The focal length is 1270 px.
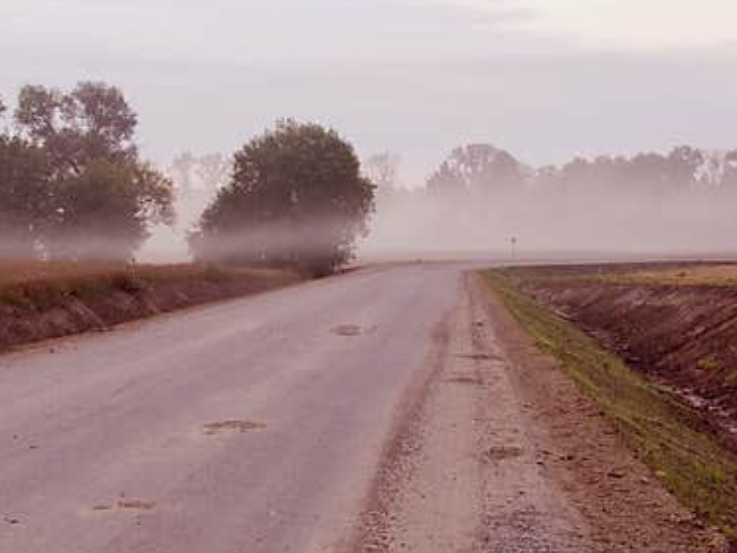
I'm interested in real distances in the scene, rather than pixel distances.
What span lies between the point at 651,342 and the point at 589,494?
24302 millimetres

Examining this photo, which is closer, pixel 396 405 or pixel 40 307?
pixel 396 405

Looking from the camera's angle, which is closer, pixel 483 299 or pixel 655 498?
pixel 655 498

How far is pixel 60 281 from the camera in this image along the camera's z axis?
3312 cm

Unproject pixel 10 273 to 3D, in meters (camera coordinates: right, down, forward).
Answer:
(-10.01, -0.06, 35.55)

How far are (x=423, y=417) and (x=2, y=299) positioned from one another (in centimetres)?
1686

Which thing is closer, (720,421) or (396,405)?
(396,405)

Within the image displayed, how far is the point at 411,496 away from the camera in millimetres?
9859

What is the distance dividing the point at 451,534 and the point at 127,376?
33.1ft

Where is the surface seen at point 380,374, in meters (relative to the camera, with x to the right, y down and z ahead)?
(0.17, 1.42, 18.23)

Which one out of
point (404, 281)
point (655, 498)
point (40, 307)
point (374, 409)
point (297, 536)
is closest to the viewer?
point (297, 536)

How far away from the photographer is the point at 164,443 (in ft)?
39.8

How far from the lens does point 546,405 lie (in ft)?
50.6

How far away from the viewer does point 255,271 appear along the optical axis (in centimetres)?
6274

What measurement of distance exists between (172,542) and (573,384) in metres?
10.4

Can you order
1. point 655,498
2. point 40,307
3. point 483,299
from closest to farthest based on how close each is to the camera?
1. point 655,498
2. point 40,307
3. point 483,299

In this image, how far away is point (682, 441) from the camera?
49.5 ft

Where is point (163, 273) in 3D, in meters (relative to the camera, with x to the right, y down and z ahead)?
(-7.41, -0.07, 45.88)

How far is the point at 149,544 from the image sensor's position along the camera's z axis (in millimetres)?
8155

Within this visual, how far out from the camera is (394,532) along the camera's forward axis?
867 cm

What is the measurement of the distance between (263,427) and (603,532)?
5.10 m

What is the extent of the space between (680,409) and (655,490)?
9.58 meters

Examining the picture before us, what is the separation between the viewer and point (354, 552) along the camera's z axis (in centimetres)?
809
